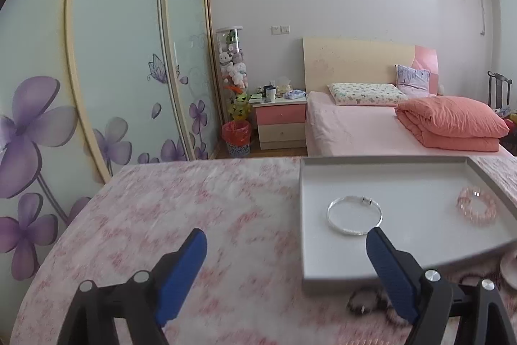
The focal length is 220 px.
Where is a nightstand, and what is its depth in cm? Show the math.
Position in the image: (281, 120)
Edge pixels: (278, 98), (282, 148)
Span in the image = sqrt((282 - 278)^2 + (148 - 98)^2) = 50 px
Real span: about 46.2 cm
Depth = focal length * real span / span in the image = 220 * 46.2 / 50 = 203.3 cm
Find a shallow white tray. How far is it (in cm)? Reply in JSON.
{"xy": [417, 190], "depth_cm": 29.8}
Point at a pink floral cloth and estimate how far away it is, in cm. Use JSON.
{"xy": [247, 337], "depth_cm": 15.0}
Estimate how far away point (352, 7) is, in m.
1.639
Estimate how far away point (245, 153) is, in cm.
198.7
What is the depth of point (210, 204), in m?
0.309
